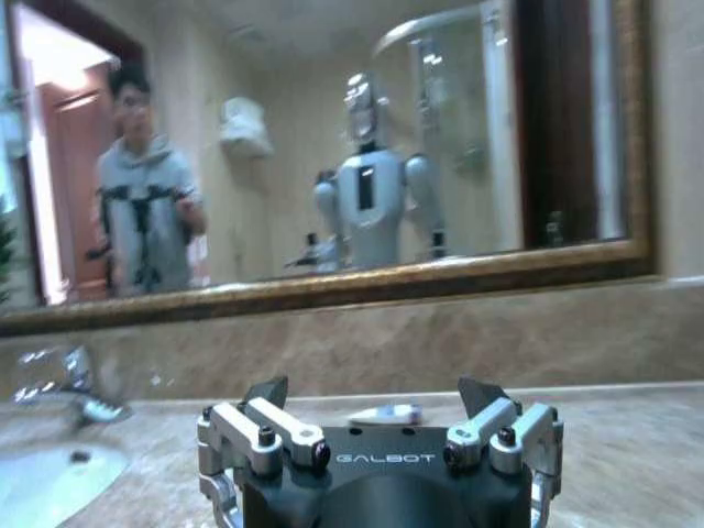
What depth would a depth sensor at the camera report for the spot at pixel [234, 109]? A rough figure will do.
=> Approximately 2.62m.
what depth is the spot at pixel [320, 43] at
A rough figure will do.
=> I'd say 3.13m.
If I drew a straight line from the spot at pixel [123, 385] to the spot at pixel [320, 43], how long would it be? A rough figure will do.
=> Around 2.90m.
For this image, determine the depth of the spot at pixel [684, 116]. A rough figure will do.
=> Close to 0.54m.
